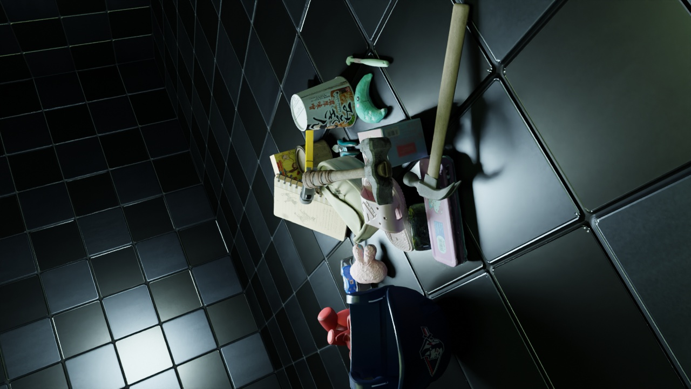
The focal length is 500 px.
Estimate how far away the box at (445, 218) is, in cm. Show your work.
Edge pixels: (442, 157), (457, 265)
Physical span ≈ 20.5 cm
Span in pixels = sqrt((457 - 442)^2 + (265 - 157)^2) = 109 px
Distance from the camera = focal length * physical span / span in pixels = 500 * 20.5 / 109 = 94.0 cm
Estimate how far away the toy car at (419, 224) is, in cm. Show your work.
Edge pixels: (414, 204), (422, 250)
Physical span ≈ 9.6 cm
Span in pixels = sqrt((422 - 414)^2 + (250 - 204)^2) = 47 px
Distance from the camera = focal length * physical span / span in pixels = 500 * 9.6 / 47 = 102.1 cm
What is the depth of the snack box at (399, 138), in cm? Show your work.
Edge pixels: (359, 140), (421, 123)
Physical span ≈ 12.7 cm
Span in pixels = sqrt((421 - 359)^2 + (140 - 123)^2) = 64 px
Distance from the camera = focal length * physical span / span in pixels = 500 * 12.7 / 64 = 99.2 cm
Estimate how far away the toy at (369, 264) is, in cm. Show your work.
Edge pixels: (368, 244), (368, 284)
Physical span ≈ 10.2 cm
Span in pixels = 284 - 244 = 40 px
Distance from the camera = focal length * physical span / span in pixels = 500 * 10.2 / 40 = 127.5 cm
